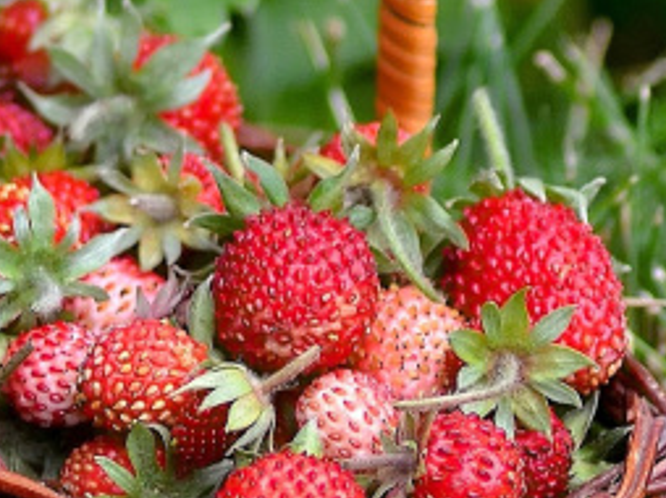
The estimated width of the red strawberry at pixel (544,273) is 2 centimetres.
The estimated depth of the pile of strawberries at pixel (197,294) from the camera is 31 centimetres.
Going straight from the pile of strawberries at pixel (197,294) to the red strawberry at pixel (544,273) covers 4 centimetres.
